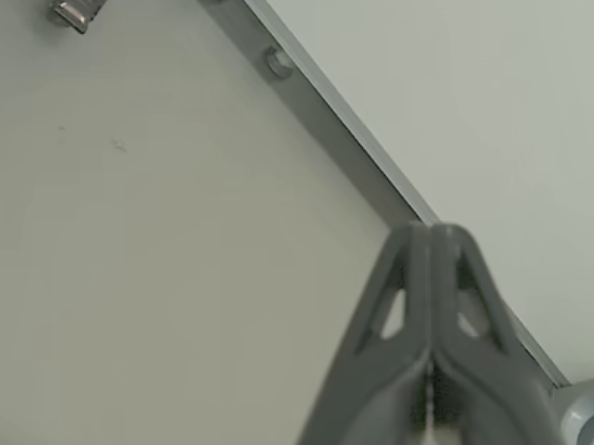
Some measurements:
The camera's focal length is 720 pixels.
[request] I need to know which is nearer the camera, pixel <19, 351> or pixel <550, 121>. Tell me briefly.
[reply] Looks like pixel <19, 351>.
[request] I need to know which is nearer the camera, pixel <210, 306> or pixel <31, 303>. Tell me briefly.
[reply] Looks like pixel <31, 303>.
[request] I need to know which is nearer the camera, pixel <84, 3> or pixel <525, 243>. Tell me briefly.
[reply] Looks like pixel <84, 3>.
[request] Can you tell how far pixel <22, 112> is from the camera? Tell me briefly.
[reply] Depth: 540 millimeters.
